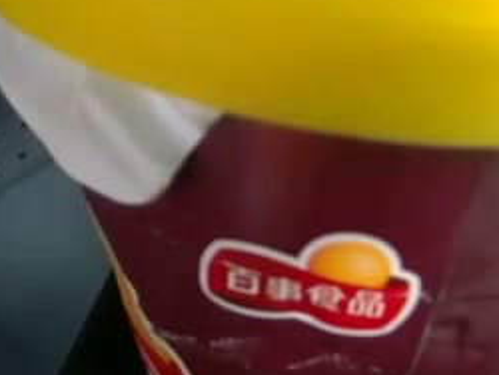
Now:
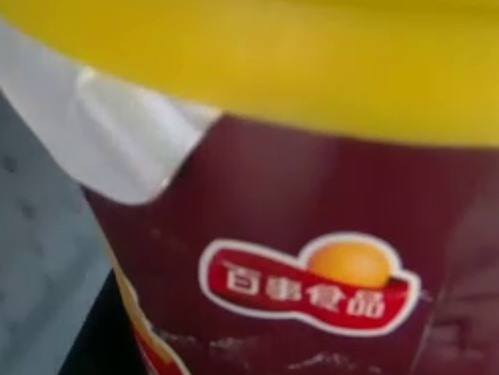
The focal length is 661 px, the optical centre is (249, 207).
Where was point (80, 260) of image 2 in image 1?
[17, 171]
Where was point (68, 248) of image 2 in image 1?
[11, 157]
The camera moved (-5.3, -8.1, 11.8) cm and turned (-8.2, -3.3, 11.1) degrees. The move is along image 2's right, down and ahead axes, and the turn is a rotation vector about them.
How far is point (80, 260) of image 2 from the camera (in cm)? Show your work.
Match in image 1: (17, 171)
Lens distortion: small
Corrected for the turn = (17, 171) rotated by (8.2, 3.3, -11.1) degrees = (44, 119)
Shift in y = 119 - 260 = -141 px
Pixels from centre = 119 - 207 = -88 px
Depth = (focal length * move down - pixels from centre * move ahead) / shift = (661 * (-8.1) - (-88) * 11.8) / (-141) = (-5354.1 - (-1038.4)) / (-141) = -4315.7 / (-141) = 30.6 cm
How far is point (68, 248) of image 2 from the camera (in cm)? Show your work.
Match in image 1: (11, 157)
Lens distortion: small
Corrected for the turn = (11, 157) rotated by (8.2, 3.3, -11.1) degrees = (35, 106)
Shift in y = 106 - 248 = -142 px
Pixels from centre = 106 - 207 = -101 px
Depth = (focal length * move down - pixels from centre * move ahead) / shift = (661 * (-8.1) - (-101) * 11.8) / (-142) = (-5354.1 - (-1191.8)) / (-142) = -4162.3 / (-142) = 29.3 cm
